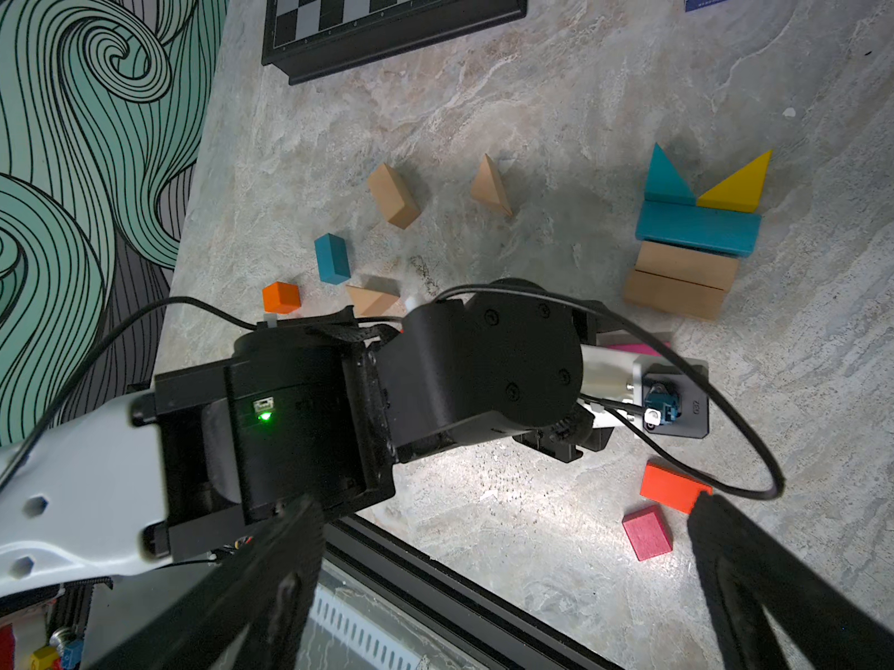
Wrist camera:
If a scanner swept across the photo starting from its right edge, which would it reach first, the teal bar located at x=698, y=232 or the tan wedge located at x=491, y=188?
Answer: the teal bar
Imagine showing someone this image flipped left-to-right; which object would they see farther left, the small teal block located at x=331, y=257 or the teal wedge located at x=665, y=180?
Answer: the teal wedge
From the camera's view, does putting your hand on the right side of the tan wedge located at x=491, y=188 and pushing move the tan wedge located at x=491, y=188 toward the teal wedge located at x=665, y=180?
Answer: no
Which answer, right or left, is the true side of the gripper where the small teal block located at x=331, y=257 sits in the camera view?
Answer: left
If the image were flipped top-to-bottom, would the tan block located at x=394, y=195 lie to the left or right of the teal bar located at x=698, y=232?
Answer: left
